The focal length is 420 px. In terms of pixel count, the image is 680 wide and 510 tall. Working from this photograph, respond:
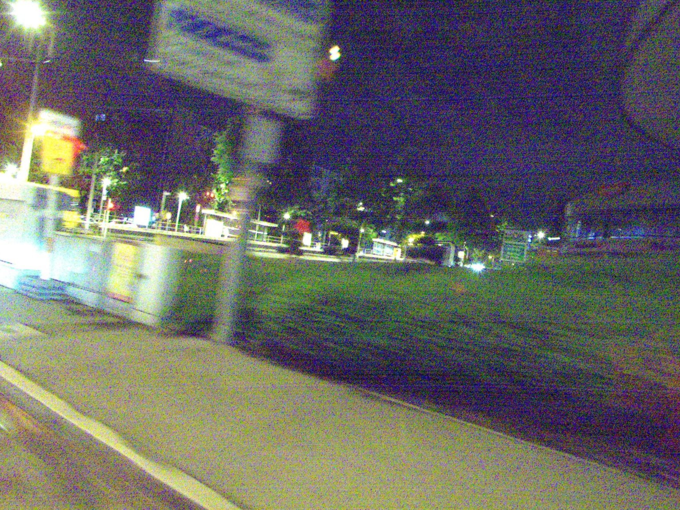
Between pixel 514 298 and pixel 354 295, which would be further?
pixel 354 295

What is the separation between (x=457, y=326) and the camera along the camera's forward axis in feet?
14.1

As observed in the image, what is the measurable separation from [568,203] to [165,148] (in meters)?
67.3

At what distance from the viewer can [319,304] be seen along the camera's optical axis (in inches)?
199

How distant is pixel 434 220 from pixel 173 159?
252 feet

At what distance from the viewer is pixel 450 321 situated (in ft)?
14.5

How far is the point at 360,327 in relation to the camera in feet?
15.7

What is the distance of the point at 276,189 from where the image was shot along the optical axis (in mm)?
31041

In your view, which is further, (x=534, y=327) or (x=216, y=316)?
(x=216, y=316)

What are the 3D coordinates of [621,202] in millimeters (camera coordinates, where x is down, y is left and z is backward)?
(-5435, -30266, -43808)

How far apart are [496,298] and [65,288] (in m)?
7.31

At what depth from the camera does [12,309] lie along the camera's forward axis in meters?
6.31

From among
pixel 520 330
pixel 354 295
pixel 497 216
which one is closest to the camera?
pixel 520 330

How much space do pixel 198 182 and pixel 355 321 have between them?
210 ft

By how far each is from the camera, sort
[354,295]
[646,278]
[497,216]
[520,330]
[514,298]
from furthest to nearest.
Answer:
[497,216], [646,278], [354,295], [514,298], [520,330]

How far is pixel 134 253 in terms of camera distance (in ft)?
21.8

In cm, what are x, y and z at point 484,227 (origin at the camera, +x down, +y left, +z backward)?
(-407, -2201, -6283)

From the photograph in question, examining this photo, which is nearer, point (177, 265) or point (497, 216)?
point (177, 265)

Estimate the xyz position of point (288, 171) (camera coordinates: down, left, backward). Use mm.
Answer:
(-5661, 3578, -30058)

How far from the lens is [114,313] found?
684 centimetres

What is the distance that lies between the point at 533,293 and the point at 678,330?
4.46 ft

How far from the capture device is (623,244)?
42867mm

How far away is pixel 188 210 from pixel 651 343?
66509 mm
